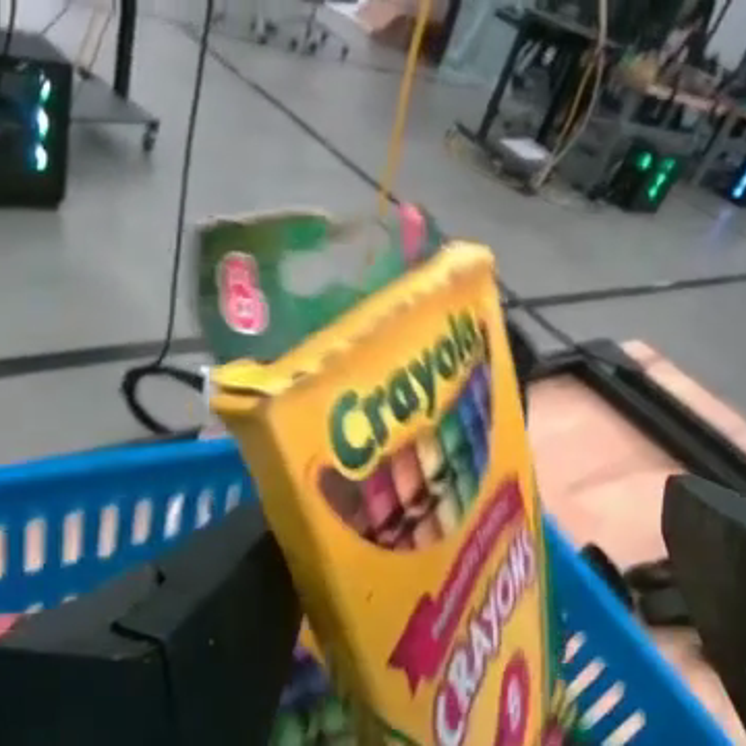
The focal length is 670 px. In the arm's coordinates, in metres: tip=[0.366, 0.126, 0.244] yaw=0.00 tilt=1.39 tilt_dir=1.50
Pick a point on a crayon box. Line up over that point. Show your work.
Crayon box: pixel (405, 529)
Where the gripper would land: (492, 496)
Offset right in the image ≈ -0.016 m
Offset up in the image ≈ -0.018 m
Image right, in the arm's axes = (cos(yaw), sin(yaw)) = (cos(0.00), sin(0.00)) = (1.000, 0.000)
Image up, in the arm's axes = (-sin(yaw), cos(yaw)) = (0.000, 1.000)
Move = offset right × image right + offset up × image up = -0.016 × (1.000, 0.000) + (-0.018) × (0.000, 1.000) = (-0.016, -0.018) m
Target = tip + move = (0.366, 0.126) + (-0.016, -0.018) = (0.350, 0.108) m
Length of the move = √((-0.016)² + (-0.018)²) = 0.024 m
Lined up to begin with (within 0.02 m)? 0.024 ≥ 0.02, so no
